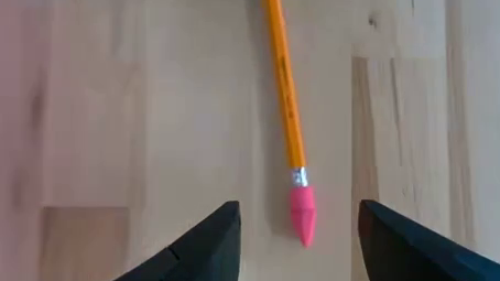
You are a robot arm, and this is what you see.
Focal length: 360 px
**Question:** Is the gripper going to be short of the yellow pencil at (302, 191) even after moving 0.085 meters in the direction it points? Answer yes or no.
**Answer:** No

